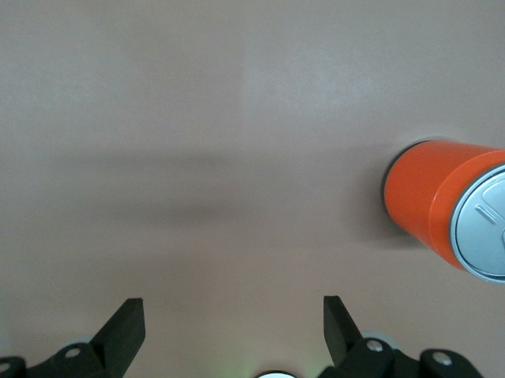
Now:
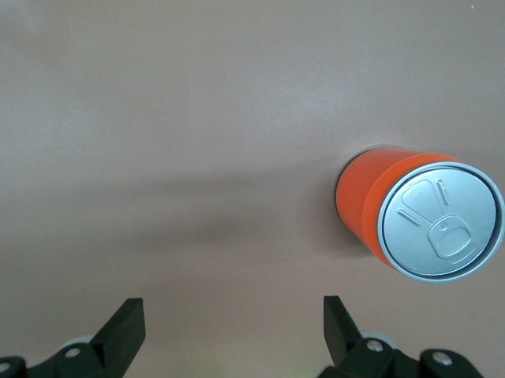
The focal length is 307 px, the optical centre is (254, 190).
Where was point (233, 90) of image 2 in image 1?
[292, 61]
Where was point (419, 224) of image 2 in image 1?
[495, 223]
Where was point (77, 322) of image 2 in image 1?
[99, 289]
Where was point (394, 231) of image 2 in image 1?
[468, 228]
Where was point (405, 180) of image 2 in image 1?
[490, 176]
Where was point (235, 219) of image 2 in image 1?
[277, 199]
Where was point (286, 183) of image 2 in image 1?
[335, 167]
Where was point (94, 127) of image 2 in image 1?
[137, 86]
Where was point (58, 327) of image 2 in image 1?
[79, 292]
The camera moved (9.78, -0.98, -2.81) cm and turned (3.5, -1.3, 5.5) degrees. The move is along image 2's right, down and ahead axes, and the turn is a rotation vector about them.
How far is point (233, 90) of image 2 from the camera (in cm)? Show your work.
Match in image 1: (292, 61)
Lens distortion: small
Without the rotation = (292, 61) rotated by (-3.5, 1.3, -5.5) degrees = (287, 79)
Parallax in x = 287 - 233 = 54 px
Pixels from centre = 287 - 254 = 33 px
Depth = (focal length * move right - pixels from centre * move ahead) / parallax = (307 * 9.78 - 33 * (-2.81)) / 54 = (3002.46 - (-92.73)) / 54 = 3095.19 / 54 = 57.3 cm
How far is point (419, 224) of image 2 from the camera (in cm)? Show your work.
Match in image 1: (495, 223)
Lens distortion: small
Without the rotation = (495, 223) rotated by (-3.5, 1.3, -5.5) degrees = (511, 219)
Parallax in x = 511 - 419 = 92 px
Pixels from centre = 511 - 254 = 257 px
Depth = (focal length * move right - pixels from centre * move ahead) / parallax = (307 * 9.78 - 257 * (-2.81)) / 92 = (3002.46 - (-722.17)) / 92 = 3724.63 / 92 = 40.5 cm
